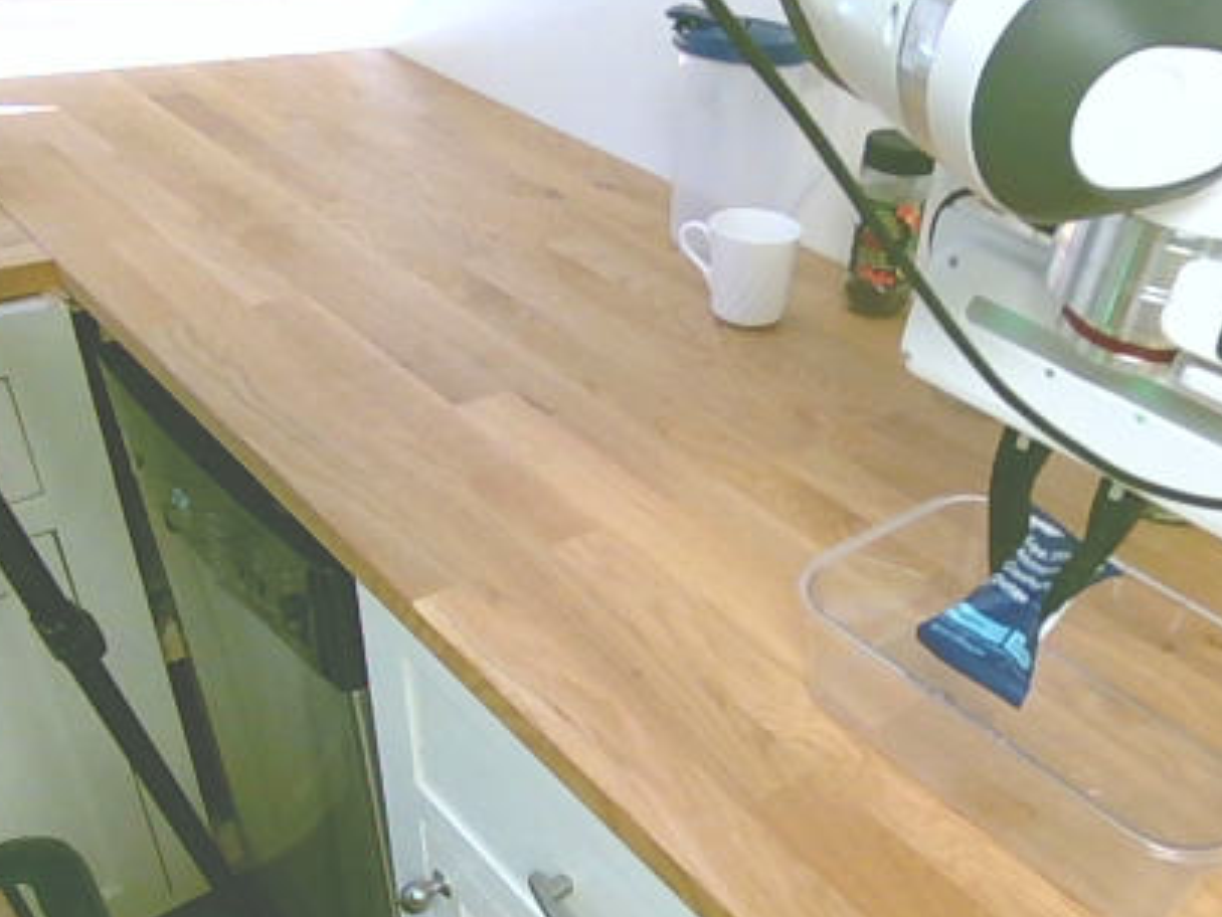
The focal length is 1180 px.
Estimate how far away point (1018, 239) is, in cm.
52.0
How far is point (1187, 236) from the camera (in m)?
0.436
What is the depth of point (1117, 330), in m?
0.468
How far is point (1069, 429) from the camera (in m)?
0.531
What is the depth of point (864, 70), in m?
0.424
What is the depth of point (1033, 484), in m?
0.566
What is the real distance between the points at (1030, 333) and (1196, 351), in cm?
8.5
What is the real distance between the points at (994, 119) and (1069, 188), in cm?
3.4
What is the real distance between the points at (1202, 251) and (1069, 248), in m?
0.054
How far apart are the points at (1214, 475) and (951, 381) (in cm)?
13.0
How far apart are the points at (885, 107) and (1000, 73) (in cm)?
7.6
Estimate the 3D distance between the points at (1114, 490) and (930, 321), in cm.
11.6
